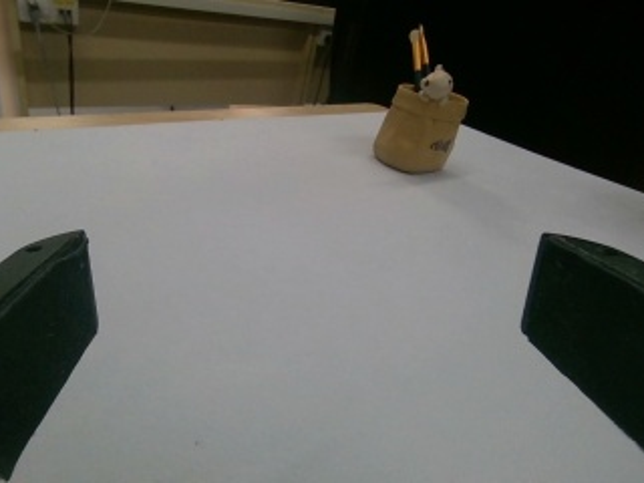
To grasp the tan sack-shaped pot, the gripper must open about 7.5 centimeters.
